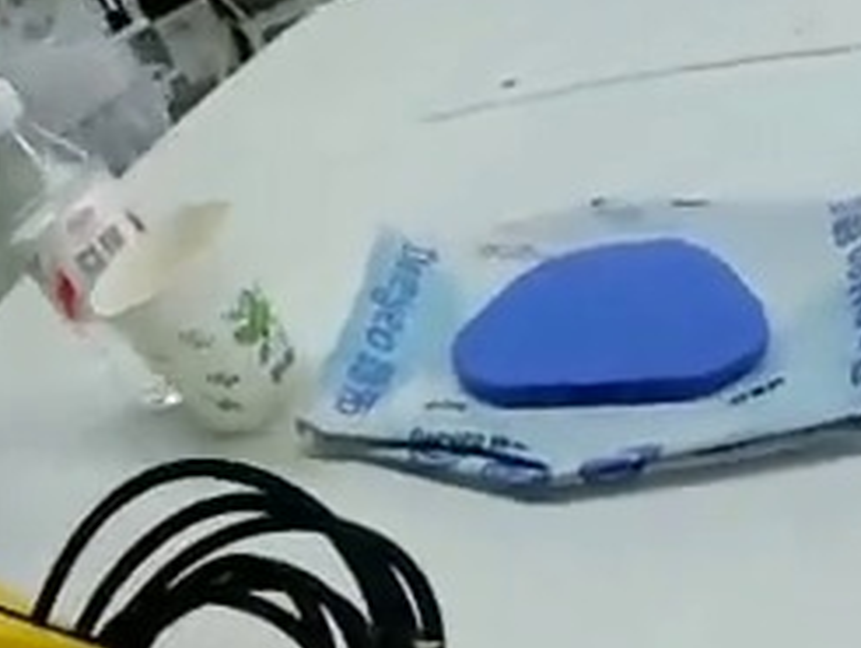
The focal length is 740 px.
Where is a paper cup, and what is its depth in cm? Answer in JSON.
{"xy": [173, 295], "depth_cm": 26.0}
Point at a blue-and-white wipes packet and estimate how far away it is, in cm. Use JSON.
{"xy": [848, 355], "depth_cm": 18.4}
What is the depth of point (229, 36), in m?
2.975
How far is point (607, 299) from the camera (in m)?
0.250
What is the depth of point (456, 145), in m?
0.431
